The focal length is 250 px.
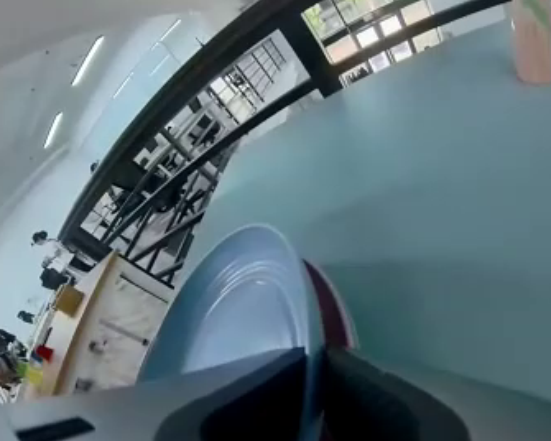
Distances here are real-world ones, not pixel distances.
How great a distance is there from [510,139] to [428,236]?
138mm

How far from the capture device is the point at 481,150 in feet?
0.608

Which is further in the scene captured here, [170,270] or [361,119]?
[170,270]

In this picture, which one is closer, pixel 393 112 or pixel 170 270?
pixel 393 112

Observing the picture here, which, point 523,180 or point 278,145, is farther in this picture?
point 278,145

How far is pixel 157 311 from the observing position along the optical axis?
2.153 m

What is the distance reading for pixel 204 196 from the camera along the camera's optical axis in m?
2.781

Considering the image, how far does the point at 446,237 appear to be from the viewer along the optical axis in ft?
0.535

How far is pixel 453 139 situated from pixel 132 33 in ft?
19.120

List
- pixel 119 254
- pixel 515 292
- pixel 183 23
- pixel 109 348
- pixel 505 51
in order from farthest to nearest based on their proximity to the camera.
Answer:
pixel 183 23, pixel 109 348, pixel 119 254, pixel 505 51, pixel 515 292

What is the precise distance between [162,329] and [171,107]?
25.61 inches

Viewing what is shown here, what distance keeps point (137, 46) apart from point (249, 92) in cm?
245.9

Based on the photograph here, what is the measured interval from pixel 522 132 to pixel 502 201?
0.311ft

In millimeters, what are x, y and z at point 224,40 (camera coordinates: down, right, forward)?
(-428, -134, 527)

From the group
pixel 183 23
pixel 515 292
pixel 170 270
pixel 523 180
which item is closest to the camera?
pixel 515 292

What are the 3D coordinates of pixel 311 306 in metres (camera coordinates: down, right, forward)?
(0.040, 0.016, 0.109)

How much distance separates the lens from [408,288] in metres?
0.160

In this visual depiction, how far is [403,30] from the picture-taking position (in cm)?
46.7

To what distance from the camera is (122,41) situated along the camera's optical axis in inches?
155.05

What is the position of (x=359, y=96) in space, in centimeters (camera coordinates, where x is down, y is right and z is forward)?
(-23.9, 15.3, 42.5)

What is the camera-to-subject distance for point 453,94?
0.261 m

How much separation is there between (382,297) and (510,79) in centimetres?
32.7

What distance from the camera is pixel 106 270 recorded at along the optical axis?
38.67 inches
